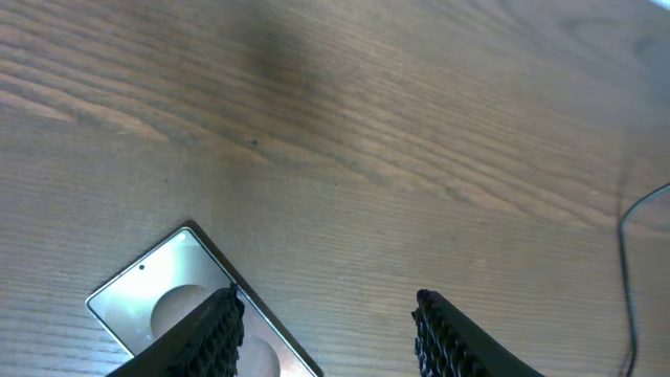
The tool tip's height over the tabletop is 17.6 cm.
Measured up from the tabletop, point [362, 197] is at 0.0 cm.
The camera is 27.0 cm above the tabletop.
